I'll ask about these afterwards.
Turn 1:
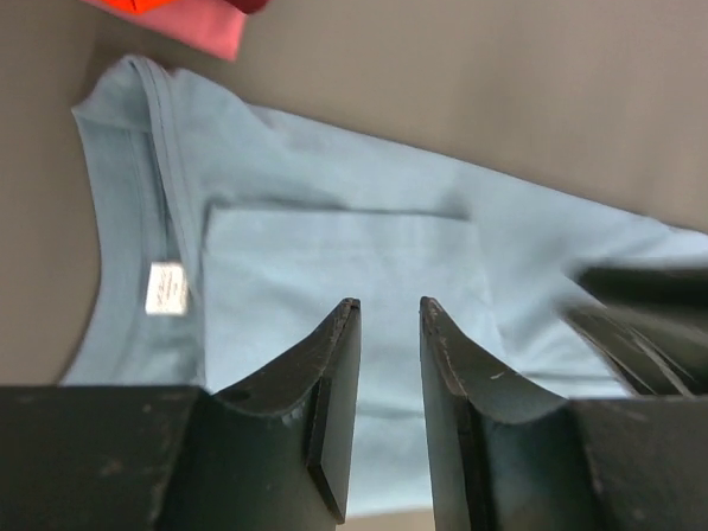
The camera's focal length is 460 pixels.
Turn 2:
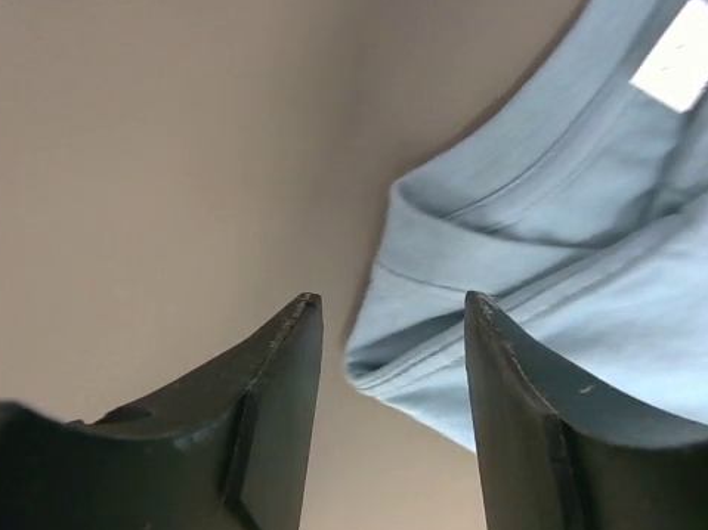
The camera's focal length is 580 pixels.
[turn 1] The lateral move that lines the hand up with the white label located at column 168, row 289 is 107 mm to the left.
